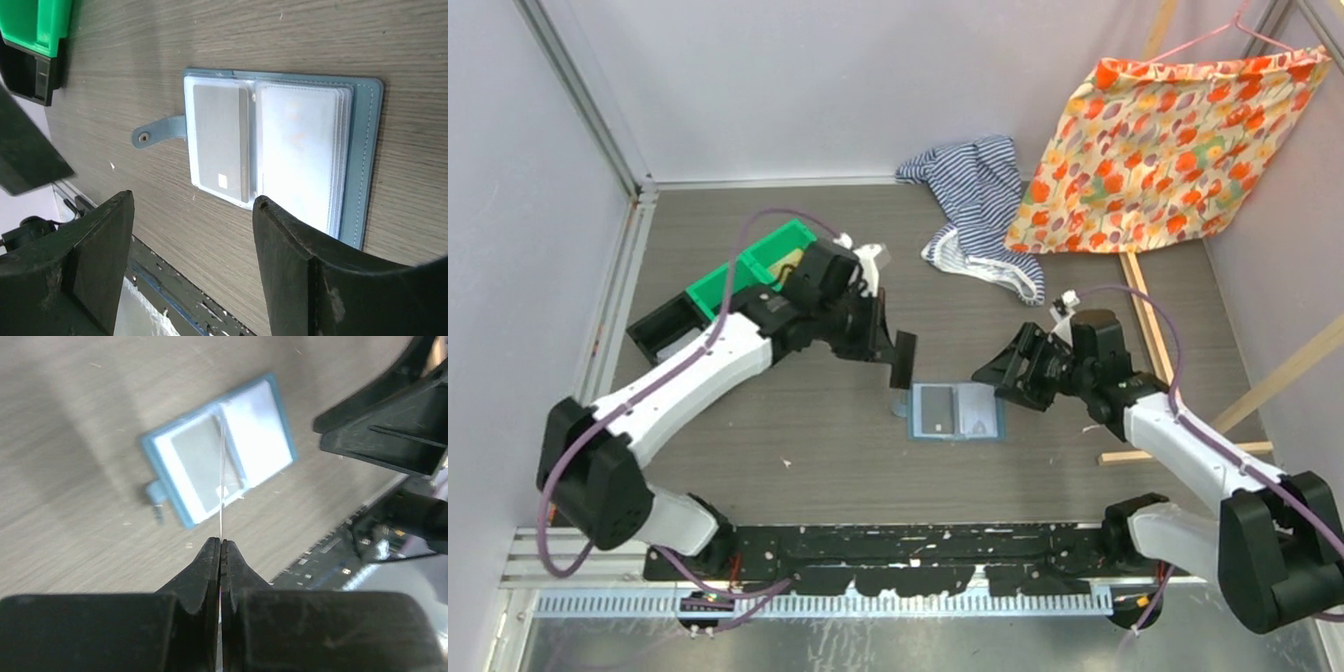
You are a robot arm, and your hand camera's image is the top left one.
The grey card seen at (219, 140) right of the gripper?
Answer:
Yes.
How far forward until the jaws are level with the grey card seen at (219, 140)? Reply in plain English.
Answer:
The forward offset of the grey card seen at (219, 140) from the gripper's fingertips along the gripper's pointing direction is 8.6 centimetres.
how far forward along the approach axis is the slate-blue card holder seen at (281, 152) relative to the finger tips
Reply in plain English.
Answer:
The forward offset of the slate-blue card holder seen at (281, 152) from the gripper's fingertips along the gripper's pointing direction is 5.2 centimetres.
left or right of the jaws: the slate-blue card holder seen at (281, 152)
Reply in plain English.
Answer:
To grasp the slate-blue card holder seen at (281, 152), the jaws have to slide right.
